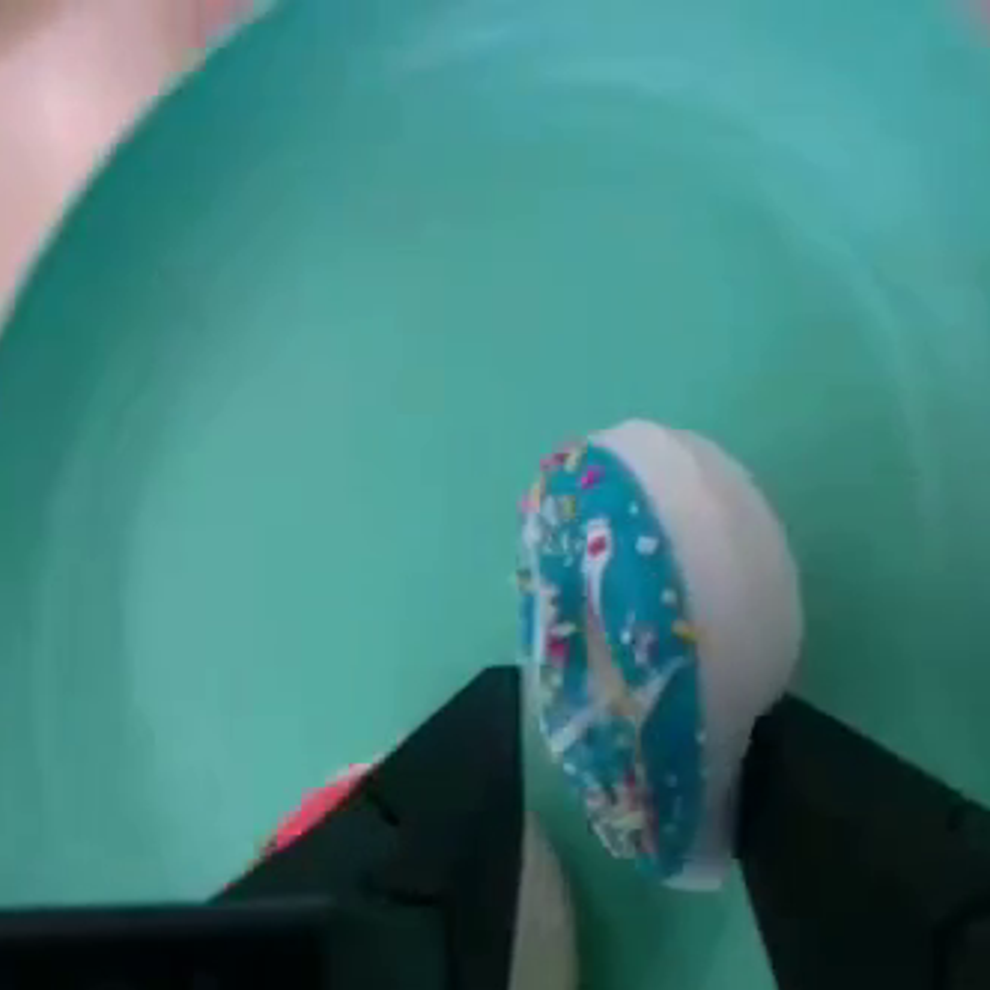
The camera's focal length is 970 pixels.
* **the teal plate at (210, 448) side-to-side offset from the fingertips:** 8 cm left
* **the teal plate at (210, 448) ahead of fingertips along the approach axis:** 8 cm
